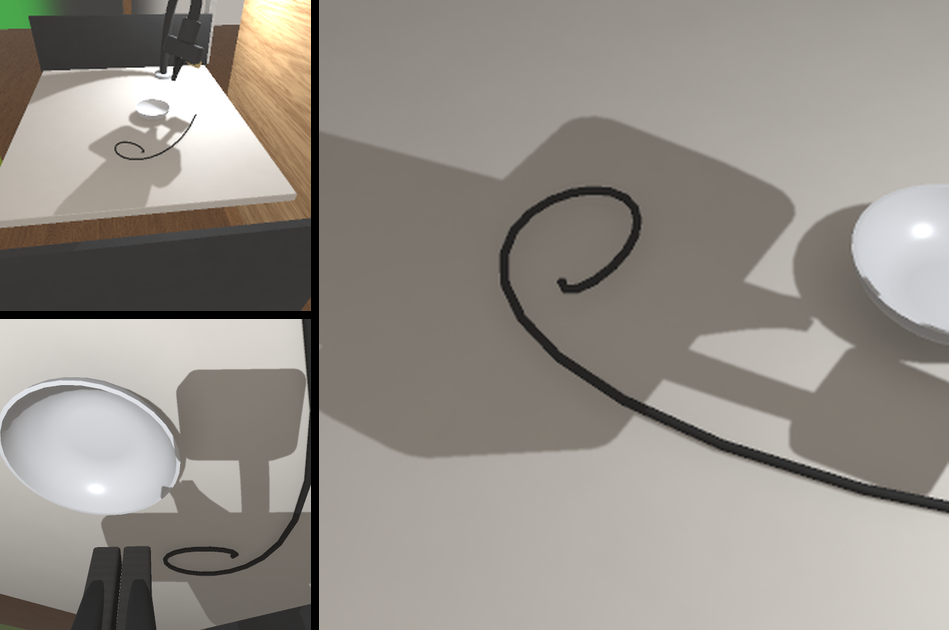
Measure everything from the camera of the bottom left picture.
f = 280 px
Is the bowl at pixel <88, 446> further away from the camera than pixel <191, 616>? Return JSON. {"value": false}
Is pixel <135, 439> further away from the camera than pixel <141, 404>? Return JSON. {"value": true}
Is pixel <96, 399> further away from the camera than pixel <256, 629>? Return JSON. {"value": false}
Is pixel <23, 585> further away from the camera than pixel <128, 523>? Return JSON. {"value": true}
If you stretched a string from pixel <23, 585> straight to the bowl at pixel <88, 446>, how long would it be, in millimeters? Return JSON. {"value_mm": 420}
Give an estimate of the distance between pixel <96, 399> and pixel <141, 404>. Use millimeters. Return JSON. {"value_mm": 54}
